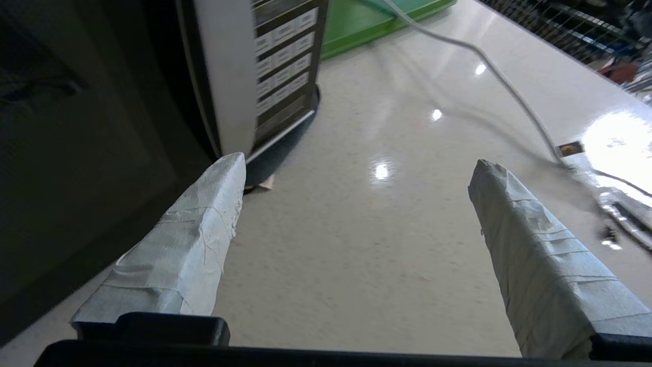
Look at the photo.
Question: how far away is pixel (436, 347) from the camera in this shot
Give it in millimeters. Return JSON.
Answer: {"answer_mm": 285}

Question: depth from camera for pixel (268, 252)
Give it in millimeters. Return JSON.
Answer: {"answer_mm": 296}

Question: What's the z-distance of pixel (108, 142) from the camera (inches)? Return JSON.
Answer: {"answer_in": 7.7}

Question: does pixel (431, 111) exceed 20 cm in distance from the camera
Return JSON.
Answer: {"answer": true}

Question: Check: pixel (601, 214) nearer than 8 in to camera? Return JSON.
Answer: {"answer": false}

